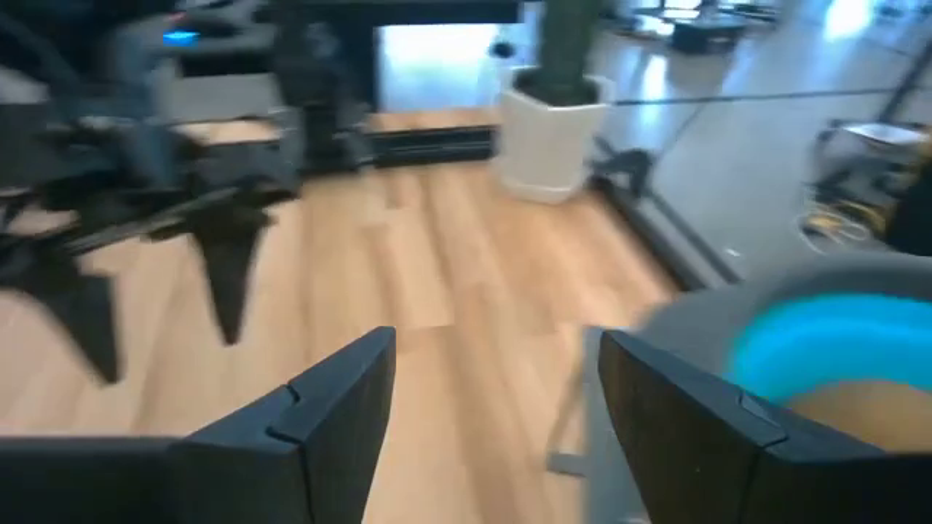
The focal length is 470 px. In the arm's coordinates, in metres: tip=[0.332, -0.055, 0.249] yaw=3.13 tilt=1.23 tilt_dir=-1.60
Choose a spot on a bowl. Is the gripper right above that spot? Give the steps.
Bowl: pixel (830, 350)
Going straight down, the gripper lands: below the image
Offset right in the image ≈ 0.147 m
Offset up in the image ≈ 0.056 m
Image right, in the arm's axes = (cos(yaw), sin(yaw)) = (cos(3.13), sin(3.13)) = (-1.000, 0.012)
Image up, in the arm's axes = (-sin(yaw), cos(yaw)) = (-0.012, -1.000)
Move = offset right * image right + offset up * image up = 0.147 * (-1.000, 0.012) + 0.056 * (-0.012, -1.000) = (-0.148, -0.054) m
Target = tip + move = (0.332, -0.055) + (-0.148, -0.054) = (0.184, -0.109) m
Length of the move = sqrt((-0.148)^2 + (-0.054)^2) = 0.158 m
Lined up (within 0.02 m)? 0.158 >= 0.02, so no
